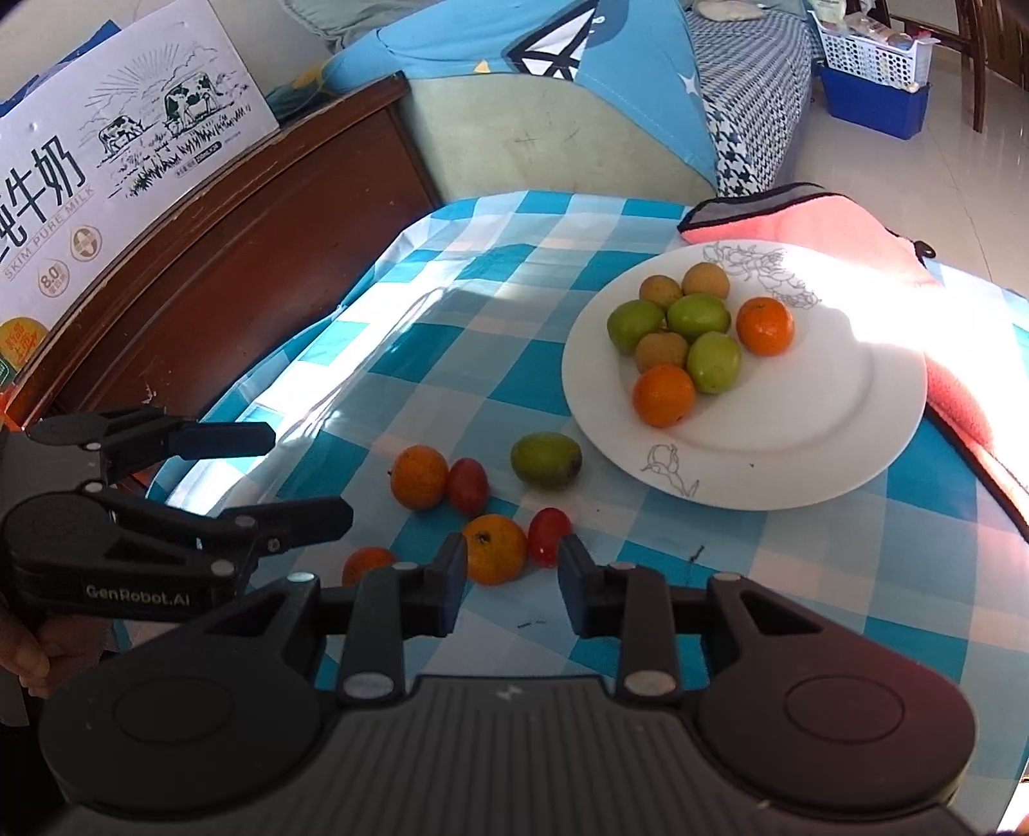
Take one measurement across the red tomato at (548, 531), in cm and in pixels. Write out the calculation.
Actual span ≈ 2.5 cm
Endpoints: (535, 561), (559, 510)
Span in the image = √((559 − 535)² + (561 − 510)²) = 56 px
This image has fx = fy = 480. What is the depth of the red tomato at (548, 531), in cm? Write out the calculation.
Distance from the camera = focal length × actual span / span in the image = 480 × 2.5 / 56 = 21.4 cm
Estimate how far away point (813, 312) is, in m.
0.235
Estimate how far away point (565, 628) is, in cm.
18.7
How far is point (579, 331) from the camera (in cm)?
27.9
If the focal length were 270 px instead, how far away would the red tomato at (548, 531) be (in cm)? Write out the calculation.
Distance from the camera = focal length × actual span / span in the image = 270 × 2.5 / 56 = 12.1 cm
